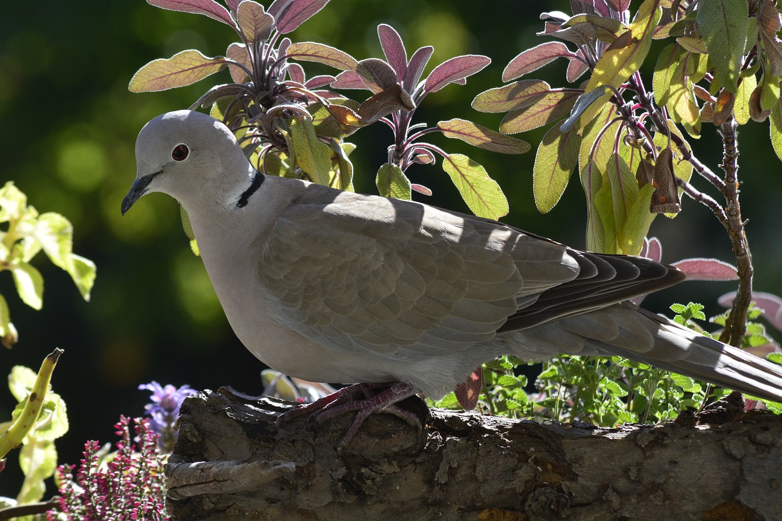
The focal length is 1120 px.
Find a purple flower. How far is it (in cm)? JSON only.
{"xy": [165, 411], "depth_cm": 55.0}
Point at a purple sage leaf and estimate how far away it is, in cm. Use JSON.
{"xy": [175, 71], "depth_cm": 51.5}
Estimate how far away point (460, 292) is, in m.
0.481
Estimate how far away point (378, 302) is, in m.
0.480
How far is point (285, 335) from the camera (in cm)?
48.7
